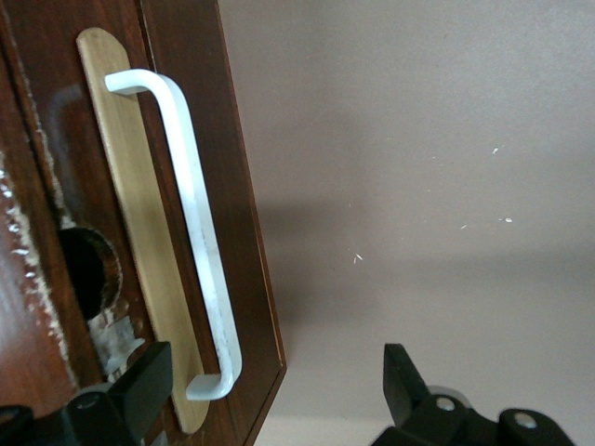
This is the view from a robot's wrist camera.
the white bar handle seen at (200, 242) compared to pixel (426, 57), nearer ... the white bar handle seen at (200, 242)
pixel (428, 85) camera range ... 26.6 centimeters
pixel (18, 122) compared to pixel (281, 280), nearer ... pixel (18, 122)
pixel (460, 154)/pixel (31, 287) closer to camera ... pixel (31, 287)
depth at pixel (106, 257) ... 14.9 centimeters
